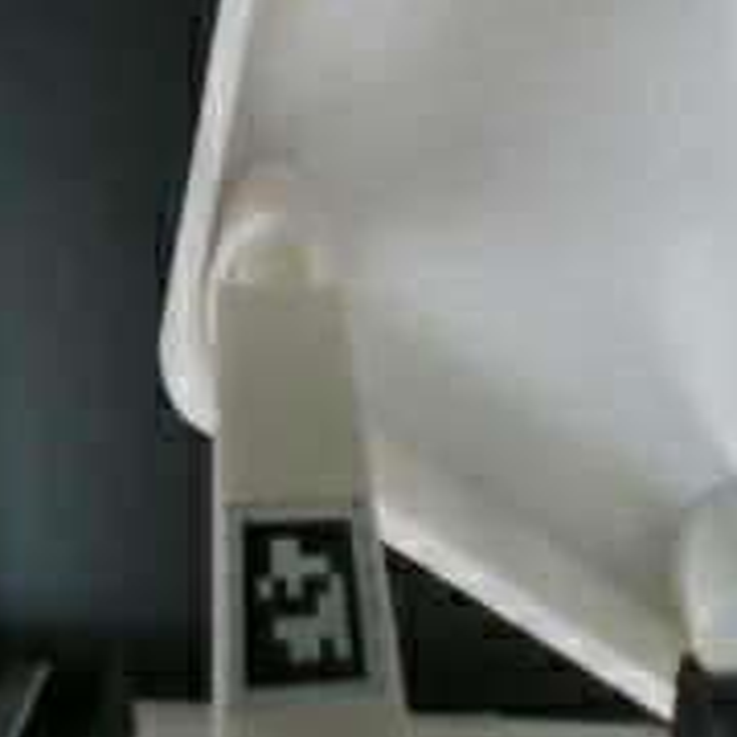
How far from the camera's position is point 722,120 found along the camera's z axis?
0.625 feet

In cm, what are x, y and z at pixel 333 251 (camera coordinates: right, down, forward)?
(-1.0, -2.0, 19.4)

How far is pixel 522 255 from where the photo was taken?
19.8 centimetres

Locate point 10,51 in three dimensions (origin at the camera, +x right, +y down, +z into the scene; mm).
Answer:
(-98, -49, 177)

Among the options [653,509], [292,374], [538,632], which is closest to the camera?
[292,374]

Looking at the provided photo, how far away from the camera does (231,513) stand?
121mm

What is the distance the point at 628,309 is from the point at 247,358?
12.6 cm

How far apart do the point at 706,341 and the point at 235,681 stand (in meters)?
0.169

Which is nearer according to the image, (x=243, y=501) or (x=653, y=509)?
(x=243, y=501)

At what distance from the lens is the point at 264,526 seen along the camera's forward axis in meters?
0.120

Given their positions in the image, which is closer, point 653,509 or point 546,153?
point 546,153

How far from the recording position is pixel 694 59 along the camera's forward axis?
0.608 feet

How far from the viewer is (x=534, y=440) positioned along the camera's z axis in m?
0.215

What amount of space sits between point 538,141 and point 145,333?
0.405 ft

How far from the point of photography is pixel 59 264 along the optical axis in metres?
0.193

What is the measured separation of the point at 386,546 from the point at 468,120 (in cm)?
8.8

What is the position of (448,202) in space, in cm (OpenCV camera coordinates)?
(2.4, -2.8, 19.3)

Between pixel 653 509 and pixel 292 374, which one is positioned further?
pixel 653 509

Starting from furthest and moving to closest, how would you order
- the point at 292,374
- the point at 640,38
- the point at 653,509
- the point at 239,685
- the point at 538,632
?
1. the point at 653,509
2. the point at 538,632
3. the point at 640,38
4. the point at 292,374
5. the point at 239,685

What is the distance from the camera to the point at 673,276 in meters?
0.203

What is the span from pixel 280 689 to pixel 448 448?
0.116 meters

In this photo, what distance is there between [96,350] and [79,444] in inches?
0.82

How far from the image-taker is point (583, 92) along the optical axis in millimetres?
186
